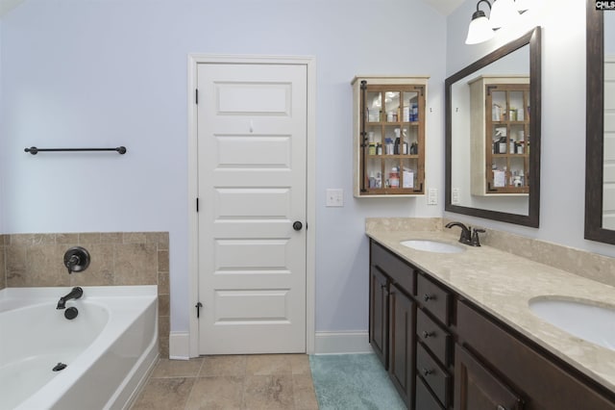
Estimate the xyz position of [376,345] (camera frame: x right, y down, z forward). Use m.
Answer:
(0.48, 0.98, 2.14)

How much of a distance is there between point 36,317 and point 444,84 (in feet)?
10.7

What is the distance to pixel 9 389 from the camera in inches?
70.2

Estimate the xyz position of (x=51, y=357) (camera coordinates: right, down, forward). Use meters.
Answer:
(-1.68, 1.00, 2.02)

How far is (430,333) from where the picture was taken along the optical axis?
136 cm

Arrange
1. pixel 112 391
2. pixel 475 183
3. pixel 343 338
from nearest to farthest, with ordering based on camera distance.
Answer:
pixel 112 391 → pixel 475 183 → pixel 343 338

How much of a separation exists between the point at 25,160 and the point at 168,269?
4.10 ft

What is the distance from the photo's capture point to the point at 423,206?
92.3 inches

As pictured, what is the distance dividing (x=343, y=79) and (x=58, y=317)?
2.58m

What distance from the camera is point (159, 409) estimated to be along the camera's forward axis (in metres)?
1.75

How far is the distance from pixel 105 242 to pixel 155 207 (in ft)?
1.41

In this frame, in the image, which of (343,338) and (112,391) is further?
(343,338)

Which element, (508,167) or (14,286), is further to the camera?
(14,286)

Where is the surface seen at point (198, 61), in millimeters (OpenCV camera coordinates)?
(-778, -1025, 2199)

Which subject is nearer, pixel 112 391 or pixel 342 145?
pixel 112 391

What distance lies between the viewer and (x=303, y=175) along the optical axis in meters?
2.28

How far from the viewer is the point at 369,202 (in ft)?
7.61

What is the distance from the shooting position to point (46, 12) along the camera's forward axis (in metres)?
2.15

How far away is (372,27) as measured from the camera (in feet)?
7.42

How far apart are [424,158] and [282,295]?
142 centimetres

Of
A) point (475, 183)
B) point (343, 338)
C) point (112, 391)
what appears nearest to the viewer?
point (112, 391)

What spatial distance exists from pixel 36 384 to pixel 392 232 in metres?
2.43

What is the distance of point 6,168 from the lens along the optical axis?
2170mm
